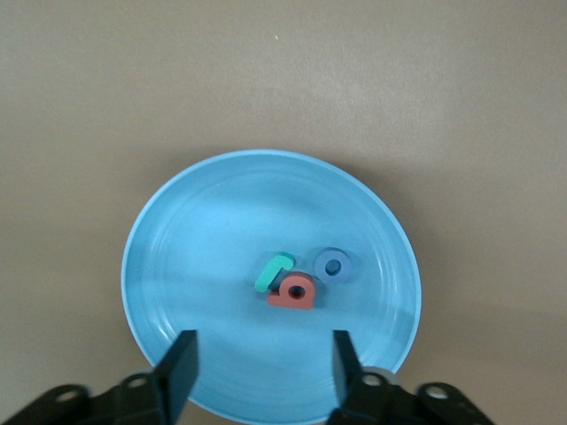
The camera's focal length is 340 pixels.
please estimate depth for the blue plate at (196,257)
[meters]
About 0.244 meters.
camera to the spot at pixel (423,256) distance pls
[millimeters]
About 236 millimeters.
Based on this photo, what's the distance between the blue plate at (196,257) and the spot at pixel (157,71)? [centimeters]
About 12.8 centimeters.
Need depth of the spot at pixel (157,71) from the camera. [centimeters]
About 22.4 centimeters.
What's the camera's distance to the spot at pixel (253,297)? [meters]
About 0.248 meters.
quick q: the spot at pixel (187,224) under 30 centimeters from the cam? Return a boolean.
True
